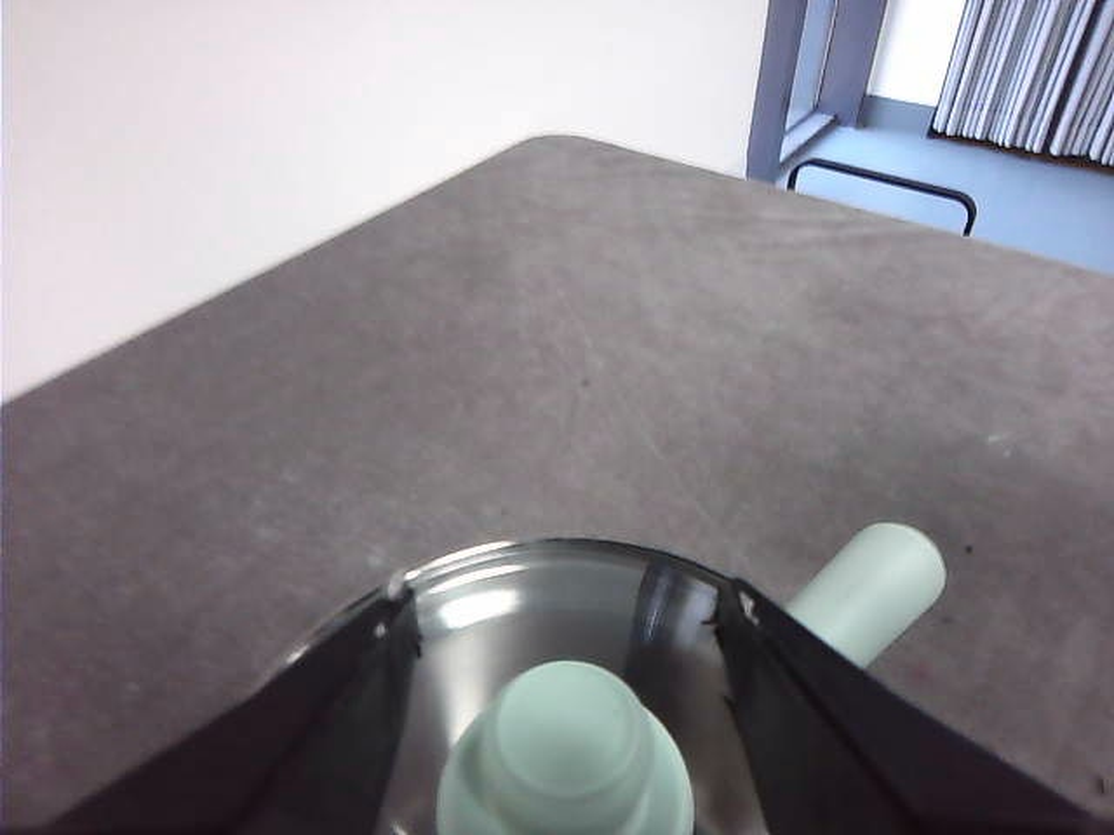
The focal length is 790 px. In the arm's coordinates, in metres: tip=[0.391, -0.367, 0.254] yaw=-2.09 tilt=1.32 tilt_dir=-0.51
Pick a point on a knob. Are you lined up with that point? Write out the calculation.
Knob: at (566, 766)
Where the gripper would land, going straight down: (584, 739)
Error right in the picture ≈ -0.003 m
Error up in the picture ≈ -0.004 m
Picture right, in the arm's axes = (cos(yaw), sin(yaw)) = (cos(-2.09), sin(-2.09)) = (-0.496, -0.868)
Picture up, in the arm's axes = (-sin(yaw), cos(yaw)) = (0.868, -0.496)
Move = error right · picture right + error up · picture up = -0.003 · (-0.496, -0.868) + (-0.004) · (0.868, -0.496) = (-0.002, 0.005) m
Target = tip + move = (0.391, -0.367) + (-0.002, 0.005) = (0.389, -0.362) m
Distance to move = √((-0.002)² + 0.005²) = 0.005 m
Lined up (within 0.02 m)? 0.005 < 0.02, so yes
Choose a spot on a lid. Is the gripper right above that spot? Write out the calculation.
Lid: at (524, 609)
Where the gripper would land, going straight down: (584, 739)
Error right in the picture ≈ -0.018 m
Error up in the picture ≈ 0.072 m
Picture right, in the arm's axes = (cos(yaw), sin(yaw)) = (cos(-2.09), sin(-2.09)) = (-0.496, -0.868)
Picture up, in the arm's axes = (-sin(yaw), cos(yaw)) = (0.868, -0.496)
Move = error right · picture right + error up · picture up = -0.018 · (-0.496, -0.868) + 0.072 · (0.868, -0.496) = (0.071, -0.020) m
Target = tip + move = (0.391, -0.367) + (0.071, -0.020) = (0.462, -0.387) m
Distance to move = √(0.071² + (-0.020)²) = 0.074 m
Lined up (within 0.02 m)? 0.074 ≥ 0.02, so no
